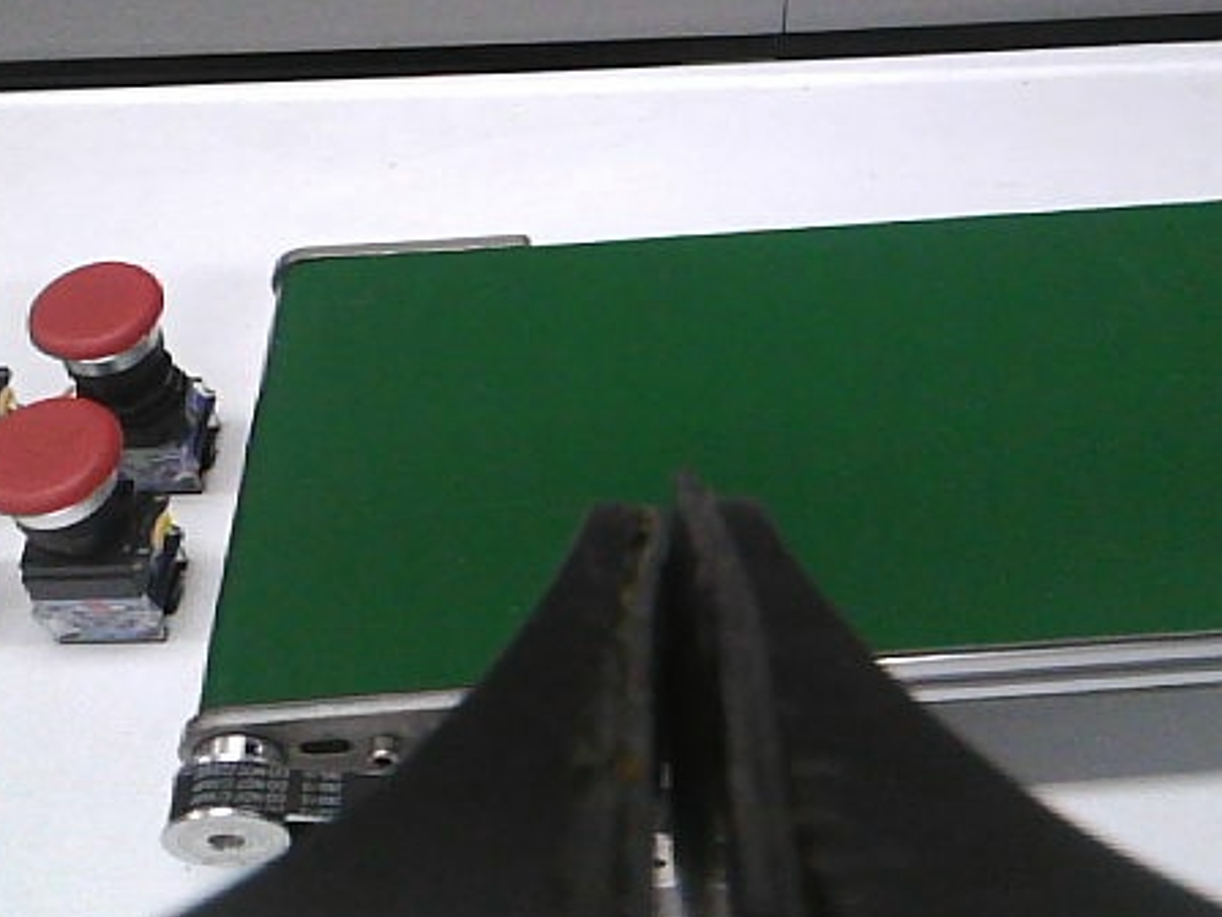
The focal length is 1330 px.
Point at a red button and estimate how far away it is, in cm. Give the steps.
Position in the image: (99, 309)
Edges: (31, 311), (159, 311)
Size in pixels = 159 − 31 = 128 px
Actual size ≈ 3.7 cm
Depth = focal length × actual size ÷ size in pixels = 1330 × 3.7 ÷ 128 = 38.4 cm
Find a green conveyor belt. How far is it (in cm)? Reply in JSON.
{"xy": [1201, 413], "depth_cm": 36.8}
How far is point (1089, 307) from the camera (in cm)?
39.7
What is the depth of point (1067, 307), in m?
0.397
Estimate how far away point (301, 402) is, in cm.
37.6
